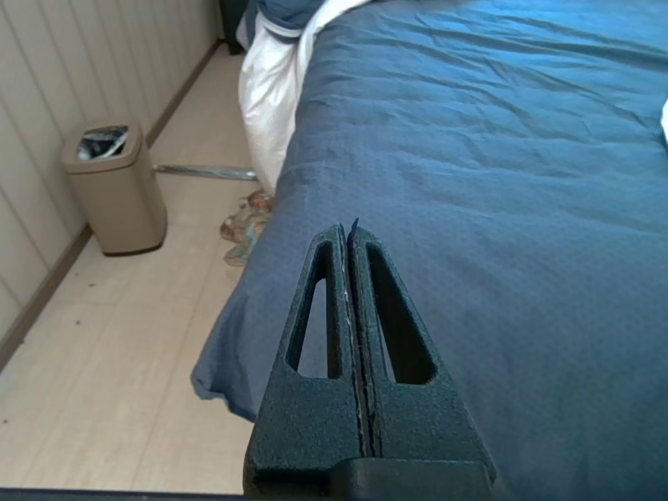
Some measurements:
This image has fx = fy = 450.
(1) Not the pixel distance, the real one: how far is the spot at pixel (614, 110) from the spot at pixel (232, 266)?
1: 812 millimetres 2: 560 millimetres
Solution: 1
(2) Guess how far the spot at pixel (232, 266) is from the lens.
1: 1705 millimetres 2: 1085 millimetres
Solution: 2
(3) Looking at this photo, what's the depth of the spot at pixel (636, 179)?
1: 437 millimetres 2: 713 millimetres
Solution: 1
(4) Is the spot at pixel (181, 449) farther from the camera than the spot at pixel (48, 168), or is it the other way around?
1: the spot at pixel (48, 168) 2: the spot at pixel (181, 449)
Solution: 1
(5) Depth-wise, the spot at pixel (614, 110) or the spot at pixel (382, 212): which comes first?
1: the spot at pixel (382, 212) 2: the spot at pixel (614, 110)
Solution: 1
